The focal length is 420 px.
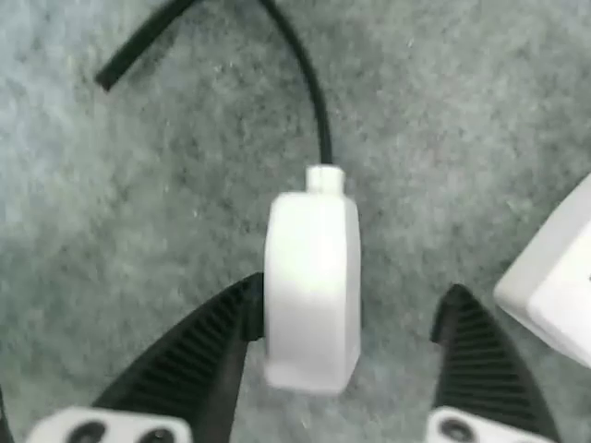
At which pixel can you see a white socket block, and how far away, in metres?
(312, 287), 0.110 metres

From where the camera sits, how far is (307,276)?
0.359ft

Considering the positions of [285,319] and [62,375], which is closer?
[285,319]

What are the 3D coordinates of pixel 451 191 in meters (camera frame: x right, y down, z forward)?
(0.044, -0.009, 0.124)

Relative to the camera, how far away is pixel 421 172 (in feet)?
0.41

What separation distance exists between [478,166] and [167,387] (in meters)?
0.10

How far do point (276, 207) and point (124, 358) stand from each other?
7.6 cm

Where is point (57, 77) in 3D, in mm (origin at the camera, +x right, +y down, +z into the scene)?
(-74, -44, 125)

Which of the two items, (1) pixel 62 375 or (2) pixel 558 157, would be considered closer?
(2) pixel 558 157

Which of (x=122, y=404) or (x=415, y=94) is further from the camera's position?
(x=415, y=94)

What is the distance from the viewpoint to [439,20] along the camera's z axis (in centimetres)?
11.6

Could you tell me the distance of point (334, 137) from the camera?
0.12 metres

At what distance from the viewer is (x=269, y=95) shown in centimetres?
12.3

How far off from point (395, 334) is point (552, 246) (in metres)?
0.05

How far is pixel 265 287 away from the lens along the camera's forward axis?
11.5 cm

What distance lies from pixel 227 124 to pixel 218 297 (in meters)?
0.05

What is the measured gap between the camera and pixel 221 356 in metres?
0.09

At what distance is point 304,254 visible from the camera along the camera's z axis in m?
0.11
